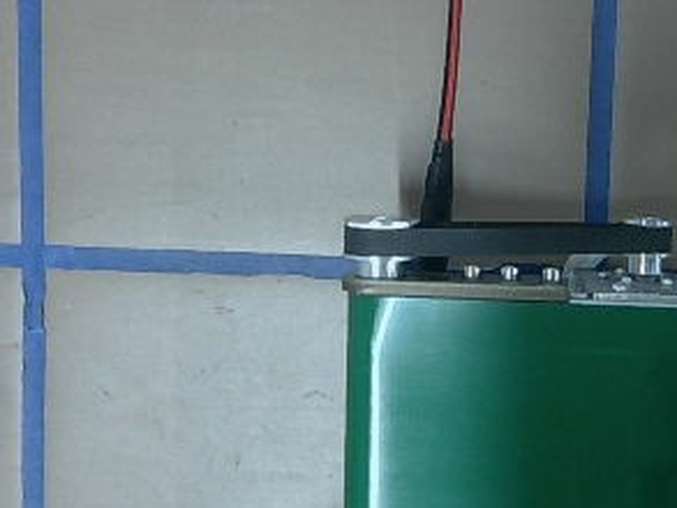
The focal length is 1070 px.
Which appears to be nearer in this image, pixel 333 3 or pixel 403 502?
pixel 403 502

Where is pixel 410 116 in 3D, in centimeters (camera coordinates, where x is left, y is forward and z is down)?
(-3.0, 44.6, -5.7)

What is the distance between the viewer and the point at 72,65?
465 mm

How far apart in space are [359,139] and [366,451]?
0.435ft

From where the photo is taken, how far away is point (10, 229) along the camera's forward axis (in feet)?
1.570

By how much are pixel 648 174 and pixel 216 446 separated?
0.219m

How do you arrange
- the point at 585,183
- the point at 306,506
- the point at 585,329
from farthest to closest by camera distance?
the point at 306,506 > the point at 585,183 > the point at 585,329

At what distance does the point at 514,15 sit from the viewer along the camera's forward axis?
434 mm

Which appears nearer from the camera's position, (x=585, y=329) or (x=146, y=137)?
(x=585, y=329)

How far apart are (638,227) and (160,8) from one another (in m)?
0.217

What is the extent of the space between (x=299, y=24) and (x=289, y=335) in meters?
0.132

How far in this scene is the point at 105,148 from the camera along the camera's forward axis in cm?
46.8

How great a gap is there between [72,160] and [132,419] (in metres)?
0.114

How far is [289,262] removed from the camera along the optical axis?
46.2 centimetres

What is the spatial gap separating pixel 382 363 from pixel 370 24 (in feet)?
0.480

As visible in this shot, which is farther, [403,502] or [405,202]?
[405,202]

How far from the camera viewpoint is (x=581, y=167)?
0.438 m

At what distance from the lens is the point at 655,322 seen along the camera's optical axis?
0.371m

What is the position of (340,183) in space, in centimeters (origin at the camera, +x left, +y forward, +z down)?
(-0.1, 45.5, -3.0)

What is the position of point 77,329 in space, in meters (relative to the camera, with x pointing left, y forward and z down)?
(0.110, 0.480, 0.032)

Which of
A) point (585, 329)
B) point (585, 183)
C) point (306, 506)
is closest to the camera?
point (585, 329)

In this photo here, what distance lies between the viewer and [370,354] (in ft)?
1.272

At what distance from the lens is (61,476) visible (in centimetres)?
49.0
